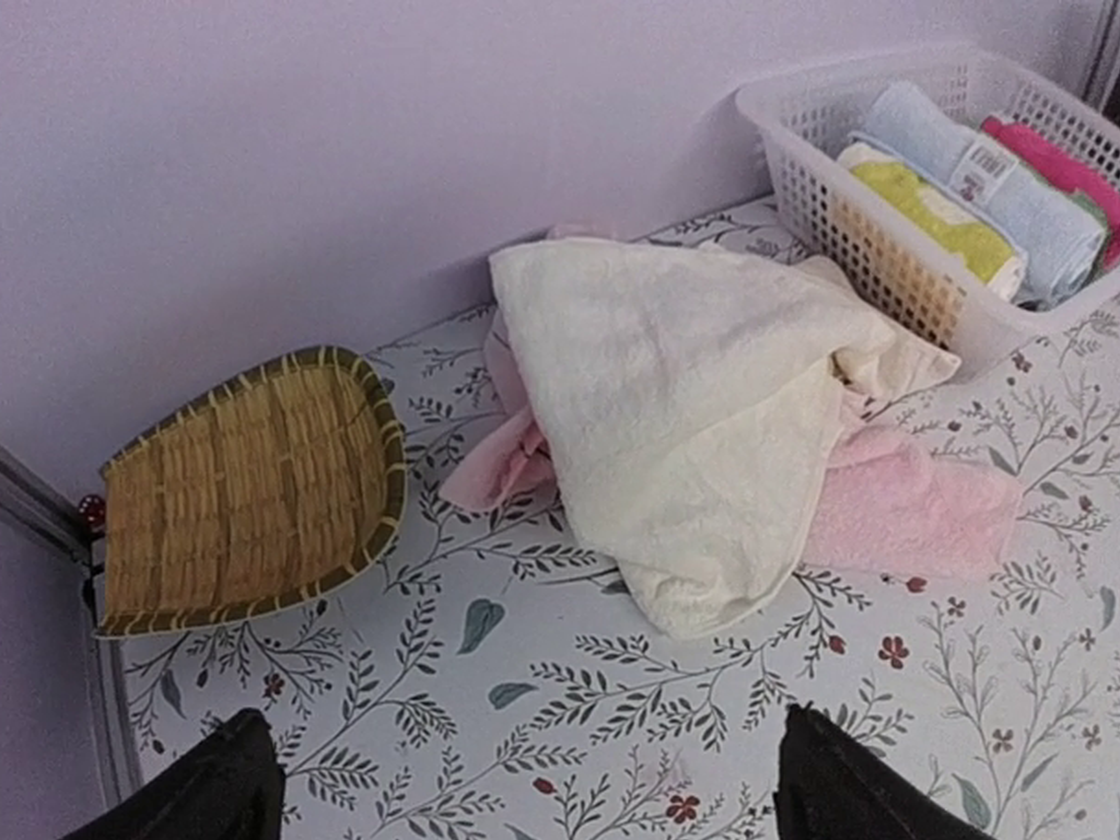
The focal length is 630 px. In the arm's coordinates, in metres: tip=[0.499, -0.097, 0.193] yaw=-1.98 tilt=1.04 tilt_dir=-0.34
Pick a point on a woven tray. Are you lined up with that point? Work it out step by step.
Woven tray: at (247, 489)
Where the gripper would land if it went straight down: (585, 783)
Gap right in the picture ≈ -0.199 m
Gap up in the picture ≈ 0.162 m
Picture right, in the arm's axes = (cos(yaw), sin(yaw)) = (cos(-1.98), sin(-1.98)) = (-0.398, -0.917)
Picture up, in the arm's axes = (-sin(yaw), cos(yaw)) = (0.917, -0.398)
Move = gap right × picture right + gap up × picture up = -0.199 × (-0.398, -0.917) + 0.162 × (0.917, -0.398) = (0.228, 0.118) m
Target = tip + move = (0.499, -0.097) + (0.228, 0.118) = (0.727, 0.021) m
Length of the move = √(0.228² + 0.118²) = 0.257 m
Lined up (within 0.02 m)? 0.257 ≥ 0.02, so no
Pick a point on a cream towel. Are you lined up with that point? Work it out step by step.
Cream towel: at (680, 406)
Where the gripper would land if it went straight down: (585, 783)
Gap right in the picture ≈ 0.051 m
Gap up in the picture ≈ 0.149 m
Picture right, in the arm's axes = (cos(yaw), sin(yaw)) = (cos(-1.98), sin(-1.98)) = (-0.398, -0.917)
Picture up, in the arm's axes = (-sin(yaw), cos(yaw)) = (0.917, -0.398)
Move = gap right × picture right + gap up × picture up = 0.051 × (-0.398, -0.917) + 0.149 × (0.917, -0.398) = (0.116, -0.106) m
Target = tip + move = (0.499, -0.097) + (0.116, -0.106) = (0.615, -0.203) m
Length of the move = √(0.116² + (-0.106)²) = 0.157 m
Lined up (within 0.02 m)? 0.157 ≥ 0.02, so no
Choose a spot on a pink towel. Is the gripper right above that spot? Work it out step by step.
Pink towel: at (910, 516)
Where the gripper would land if it went straight down: (585, 783)
Gap right in the picture ≈ 0.175 m
Gap up in the picture ≈ 0.110 m
Picture right, in the arm's axes = (cos(yaw), sin(yaw)) = (cos(-1.98), sin(-1.98)) = (-0.398, -0.917)
Picture up, in the arm's axes = (-sin(yaw), cos(yaw)) = (0.917, -0.398)
Move = gap right × picture right + gap up × picture up = 0.175 × (-0.398, -0.917) + 0.110 × (0.917, -0.398) = (0.031, -0.204) m
Target = tip + move = (0.499, -0.097) + (0.031, -0.204) = (0.530, -0.301) m
Length of the move = √(0.031² + (-0.204)²) = 0.206 m
Lined up (within 0.02 m)? 0.206 ≥ 0.02, so no
